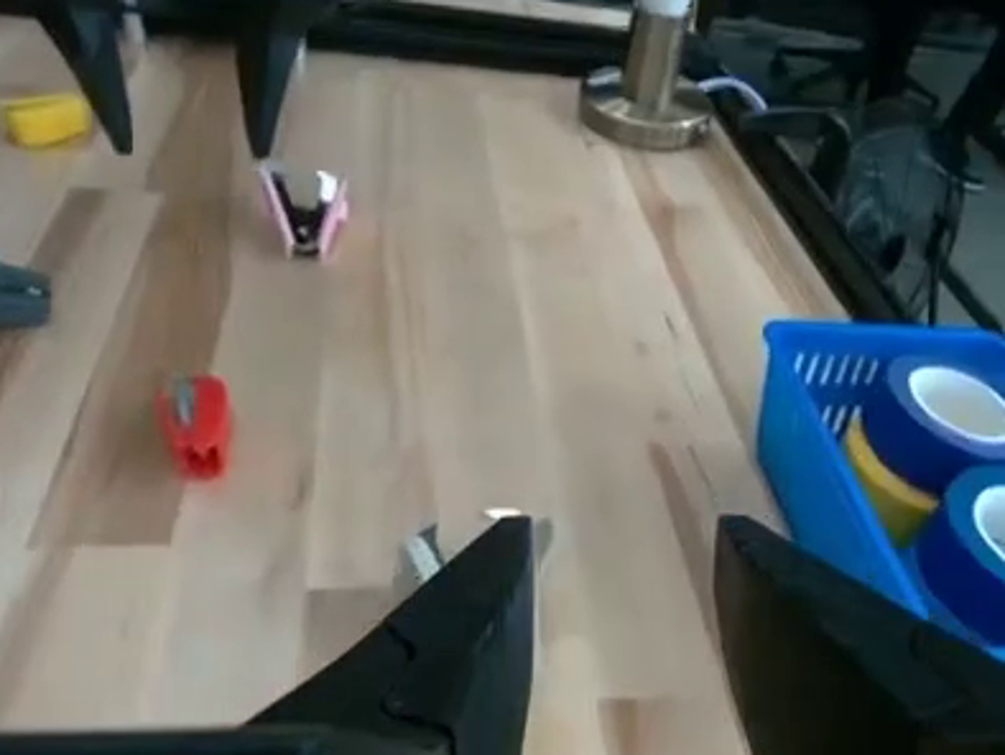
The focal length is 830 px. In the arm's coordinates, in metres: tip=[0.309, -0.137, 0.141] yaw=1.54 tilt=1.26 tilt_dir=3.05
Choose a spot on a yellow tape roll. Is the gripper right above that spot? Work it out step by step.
Yellow tape roll: at (896, 485)
Where the gripper would land: below the image
Error right in the image ≈ 0.142 m
Error up in the image ≈ 0.152 m
Image right, in the arm's axes = (cos(yaw), sin(yaw)) = (cos(1.54), sin(1.54)) = (0.031, 1.000)
Image up, in the arm's axes = (-sin(yaw), cos(yaw)) = (-1.000, 0.031)
Move = error right · image right + error up · image up = 0.142 · (0.031, 1.000) + 0.152 · (-1.000, 0.031) = (-0.148, 0.147) m
Target = tip + move = (0.309, -0.137) + (-0.148, 0.147) = (0.161, 0.010) m
Distance to move = √((-0.148)² + 0.147²) = 0.209 m
Lined up (within 0.02 m)? 0.209 ≥ 0.02, so no
